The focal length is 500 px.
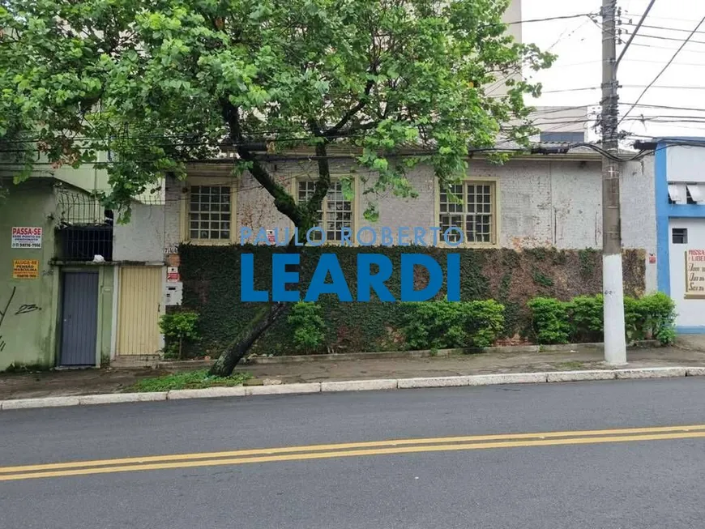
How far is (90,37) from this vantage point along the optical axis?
304 inches

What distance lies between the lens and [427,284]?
12.9 meters

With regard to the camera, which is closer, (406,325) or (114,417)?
(114,417)

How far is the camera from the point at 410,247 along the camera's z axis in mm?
12945

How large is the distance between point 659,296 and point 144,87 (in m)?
12.4

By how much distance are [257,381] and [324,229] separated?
4.97 meters

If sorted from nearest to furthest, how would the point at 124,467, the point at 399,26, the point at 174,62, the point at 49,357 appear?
the point at 124,467 → the point at 174,62 → the point at 399,26 → the point at 49,357

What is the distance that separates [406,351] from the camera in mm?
12234

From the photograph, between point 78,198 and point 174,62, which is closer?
point 174,62

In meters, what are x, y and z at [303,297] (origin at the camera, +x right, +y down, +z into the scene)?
(-1.23, 0.83, 12.66)

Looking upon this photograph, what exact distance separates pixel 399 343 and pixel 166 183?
7.00 meters

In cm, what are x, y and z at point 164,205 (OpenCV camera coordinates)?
(-463, -145, 1241)

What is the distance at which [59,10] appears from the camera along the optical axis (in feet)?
23.8

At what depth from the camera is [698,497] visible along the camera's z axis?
401cm

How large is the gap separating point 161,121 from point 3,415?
544 centimetres

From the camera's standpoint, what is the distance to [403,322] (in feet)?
41.5

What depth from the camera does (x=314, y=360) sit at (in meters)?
11.9

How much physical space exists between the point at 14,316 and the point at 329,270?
24.4 feet

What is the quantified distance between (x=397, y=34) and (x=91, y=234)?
8665 millimetres

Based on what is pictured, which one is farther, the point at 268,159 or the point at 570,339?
the point at 570,339

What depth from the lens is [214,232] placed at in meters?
12.9

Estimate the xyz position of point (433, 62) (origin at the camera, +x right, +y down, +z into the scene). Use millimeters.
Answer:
(1388, -3438, 8602)

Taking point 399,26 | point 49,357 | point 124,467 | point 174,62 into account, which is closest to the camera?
point 124,467
